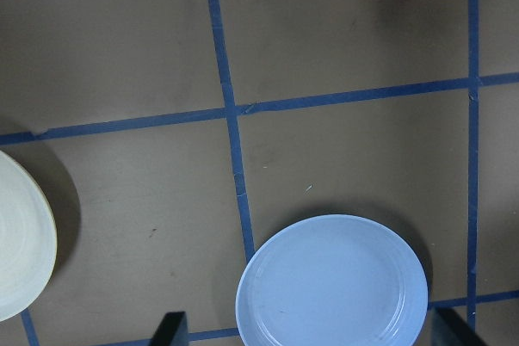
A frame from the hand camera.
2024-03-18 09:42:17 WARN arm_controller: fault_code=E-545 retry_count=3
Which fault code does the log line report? The log line reports fault code E-545.
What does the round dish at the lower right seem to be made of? It seems to be made of smooth plastic.
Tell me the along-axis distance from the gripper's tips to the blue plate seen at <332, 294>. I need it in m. 0.267 m
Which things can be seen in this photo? Two plates, tape lines, dark gripper tips
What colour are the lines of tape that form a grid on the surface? Dark blue
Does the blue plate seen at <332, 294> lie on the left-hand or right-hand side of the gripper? right
